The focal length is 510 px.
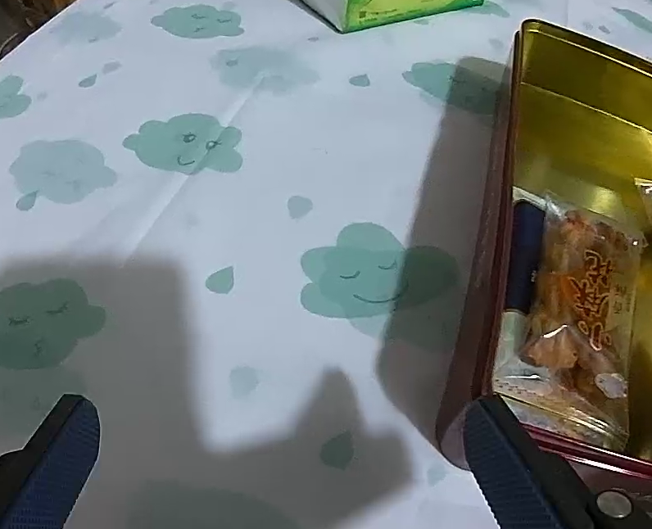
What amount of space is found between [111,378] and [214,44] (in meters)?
0.224

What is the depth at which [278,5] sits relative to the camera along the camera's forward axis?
0.330 metres

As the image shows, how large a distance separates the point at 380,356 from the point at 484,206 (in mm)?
87

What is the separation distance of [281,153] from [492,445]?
0.186 metres

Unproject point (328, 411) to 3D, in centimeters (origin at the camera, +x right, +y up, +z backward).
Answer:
(0.2, -5.3, -17.7)

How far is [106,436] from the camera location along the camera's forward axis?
0.165m

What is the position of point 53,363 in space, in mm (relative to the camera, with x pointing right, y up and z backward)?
(-108, -40, -179)

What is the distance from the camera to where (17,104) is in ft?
0.875

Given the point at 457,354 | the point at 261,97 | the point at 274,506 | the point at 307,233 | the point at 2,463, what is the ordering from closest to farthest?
the point at 2,463 < the point at 274,506 < the point at 457,354 < the point at 307,233 < the point at 261,97

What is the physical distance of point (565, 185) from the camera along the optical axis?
243 millimetres

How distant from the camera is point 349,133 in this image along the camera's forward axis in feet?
0.839

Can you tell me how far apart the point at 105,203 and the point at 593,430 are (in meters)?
0.228

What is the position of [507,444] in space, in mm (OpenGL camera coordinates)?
(35, -34, -88)

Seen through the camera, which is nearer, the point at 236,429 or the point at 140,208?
the point at 236,429

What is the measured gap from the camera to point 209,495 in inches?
6.18

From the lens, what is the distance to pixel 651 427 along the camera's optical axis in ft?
0.573

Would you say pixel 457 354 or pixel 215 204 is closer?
pixel 457 354

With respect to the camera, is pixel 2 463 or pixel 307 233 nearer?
pixel 2 463

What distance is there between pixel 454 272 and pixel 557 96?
6.16 inches

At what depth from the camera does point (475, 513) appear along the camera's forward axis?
15.8 cm

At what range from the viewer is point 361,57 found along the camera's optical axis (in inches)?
11.65

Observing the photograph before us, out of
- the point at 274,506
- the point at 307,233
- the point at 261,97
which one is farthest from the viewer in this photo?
the point at 261,97
